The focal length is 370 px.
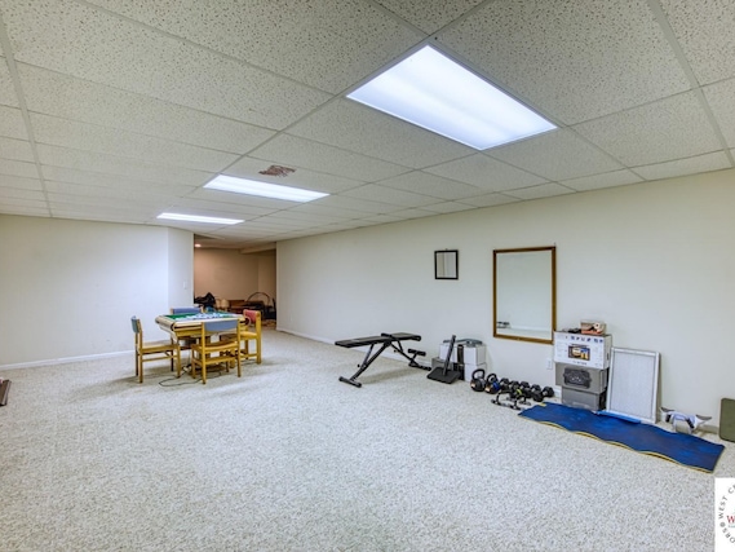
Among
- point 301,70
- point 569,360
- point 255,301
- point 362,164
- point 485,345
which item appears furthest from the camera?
point 255,301

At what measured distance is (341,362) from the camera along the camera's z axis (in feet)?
19.6

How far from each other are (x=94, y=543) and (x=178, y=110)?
2310mm

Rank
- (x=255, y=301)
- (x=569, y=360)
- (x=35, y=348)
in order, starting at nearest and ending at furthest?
(x=569, y=360) → (x=35, y=348) → (x=255, y=301)

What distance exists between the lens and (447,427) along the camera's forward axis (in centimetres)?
334

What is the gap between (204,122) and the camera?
2223mm

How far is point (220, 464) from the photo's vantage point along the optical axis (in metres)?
2.73

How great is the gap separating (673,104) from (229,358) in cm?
532

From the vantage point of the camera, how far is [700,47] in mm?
1416

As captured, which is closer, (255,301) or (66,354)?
(66,354)

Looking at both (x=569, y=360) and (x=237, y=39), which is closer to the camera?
(x=237, y=39)

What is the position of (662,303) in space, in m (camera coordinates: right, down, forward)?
(2.82, 0.26, 3.44)

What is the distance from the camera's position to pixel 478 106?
2071 millimetres

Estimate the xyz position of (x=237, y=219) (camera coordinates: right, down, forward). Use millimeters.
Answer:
(-2032, -887, 5872)

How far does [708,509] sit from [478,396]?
2.23m

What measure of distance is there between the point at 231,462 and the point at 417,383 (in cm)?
258

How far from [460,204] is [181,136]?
3257 mm

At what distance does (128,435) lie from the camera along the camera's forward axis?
10.7ft

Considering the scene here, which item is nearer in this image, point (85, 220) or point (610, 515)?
point (610, 515)

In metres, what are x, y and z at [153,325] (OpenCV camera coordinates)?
(-3.86, 0.89, 6.82)

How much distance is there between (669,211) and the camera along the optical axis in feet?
11.1

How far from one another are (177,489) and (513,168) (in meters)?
3.44

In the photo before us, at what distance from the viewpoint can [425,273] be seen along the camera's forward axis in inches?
225
